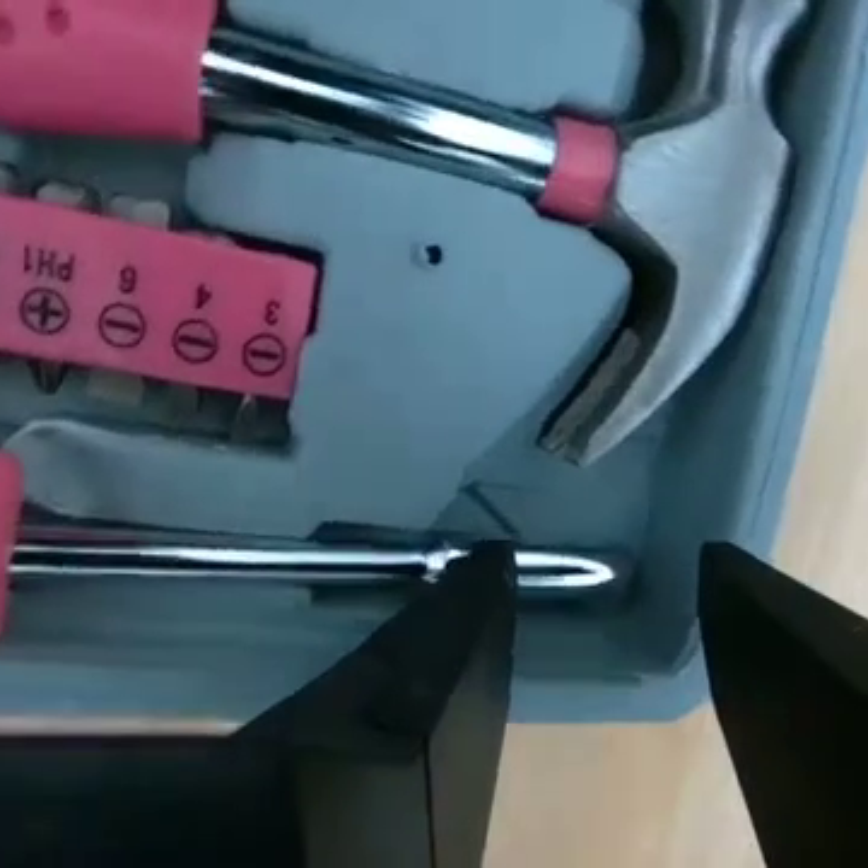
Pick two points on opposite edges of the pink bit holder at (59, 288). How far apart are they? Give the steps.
Actual size ≈ 1.8 cm
Edges: (48, 359), (72, 209)
Size in the image = √((72 - 48)² + (359 - 209)²) = 152 px
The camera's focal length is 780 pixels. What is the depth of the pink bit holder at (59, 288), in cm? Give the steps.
Depth = focal length × actual size / size in the image = 780 × 1.8 / 152 = 9.2 cm
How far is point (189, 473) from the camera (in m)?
0.103
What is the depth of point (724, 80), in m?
0.107
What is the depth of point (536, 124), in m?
0.101
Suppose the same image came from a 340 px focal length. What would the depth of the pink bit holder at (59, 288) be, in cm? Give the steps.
Depth = focal length × actual size / size in the image = 340 × 1.8 / 152 = 4.0 cm
